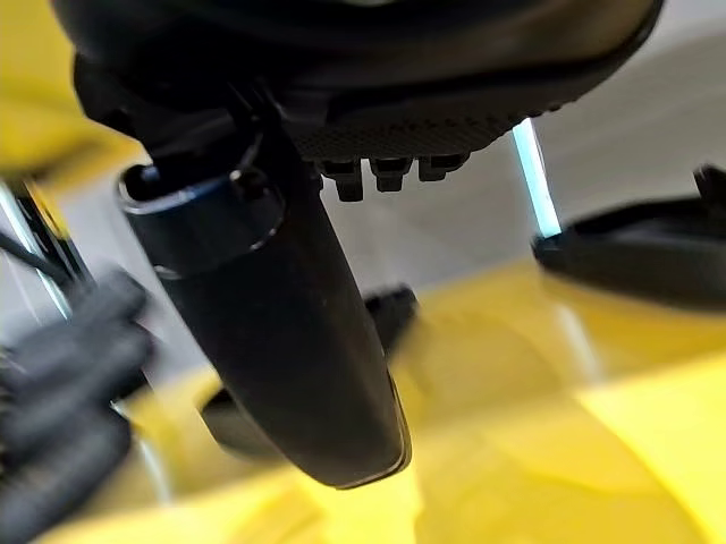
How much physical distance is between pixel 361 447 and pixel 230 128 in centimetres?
6.3

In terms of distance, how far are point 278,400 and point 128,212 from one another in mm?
38

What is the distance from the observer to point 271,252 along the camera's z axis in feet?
0.17

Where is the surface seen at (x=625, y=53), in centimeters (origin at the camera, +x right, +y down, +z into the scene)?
(3.6, -3.1, 4.6)

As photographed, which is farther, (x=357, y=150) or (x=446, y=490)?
(x=446, y=490)

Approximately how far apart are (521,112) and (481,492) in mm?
156

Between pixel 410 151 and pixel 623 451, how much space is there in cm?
16.1

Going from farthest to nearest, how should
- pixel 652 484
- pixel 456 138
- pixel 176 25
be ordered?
pixel 652 484 > pixel 456 138 > pixel 176 25

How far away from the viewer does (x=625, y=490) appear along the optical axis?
0.13 metres

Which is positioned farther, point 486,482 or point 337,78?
point 486,482

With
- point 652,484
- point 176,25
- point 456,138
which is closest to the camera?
point 176,25

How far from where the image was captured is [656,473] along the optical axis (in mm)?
131

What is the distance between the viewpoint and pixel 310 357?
5.8 centimetres

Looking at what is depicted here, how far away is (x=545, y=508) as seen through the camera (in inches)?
5.29

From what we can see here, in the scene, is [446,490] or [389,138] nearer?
[389,138]

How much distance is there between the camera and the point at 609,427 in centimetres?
15.7

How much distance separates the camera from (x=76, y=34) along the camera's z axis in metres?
0.04

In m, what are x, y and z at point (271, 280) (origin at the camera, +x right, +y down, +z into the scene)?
(-0.014, 0.000, 0.053)

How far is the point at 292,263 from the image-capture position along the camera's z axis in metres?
0.05

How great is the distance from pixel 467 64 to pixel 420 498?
0.17 m

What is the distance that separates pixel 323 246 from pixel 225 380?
2.9cm

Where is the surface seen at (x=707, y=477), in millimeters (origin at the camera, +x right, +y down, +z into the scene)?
(125, 70, 121)

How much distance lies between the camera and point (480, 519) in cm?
13.9
